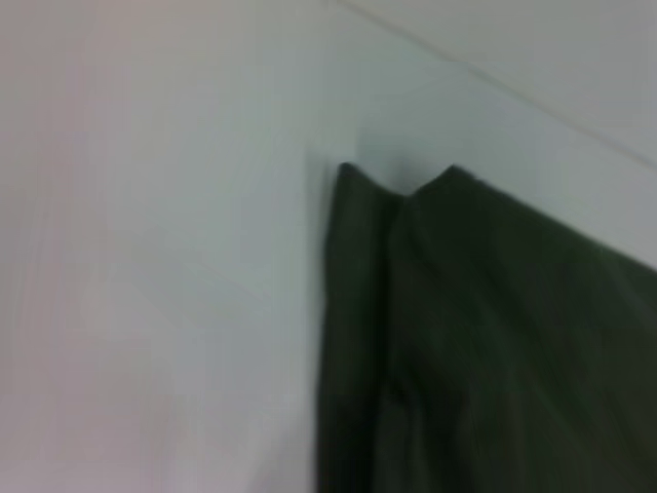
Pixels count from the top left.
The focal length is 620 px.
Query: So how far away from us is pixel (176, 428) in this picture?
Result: 22.0 cm
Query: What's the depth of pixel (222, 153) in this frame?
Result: 26.4 cm
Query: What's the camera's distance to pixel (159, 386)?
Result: 22.2 cm
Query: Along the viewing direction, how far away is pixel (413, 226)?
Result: 29.8 cm
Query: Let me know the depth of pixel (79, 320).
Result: 21.6 cm
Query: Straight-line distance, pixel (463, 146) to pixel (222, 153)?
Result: 14.1 cm
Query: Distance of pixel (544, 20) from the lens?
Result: 41.5 cm
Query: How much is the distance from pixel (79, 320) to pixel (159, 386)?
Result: 3.6 cm
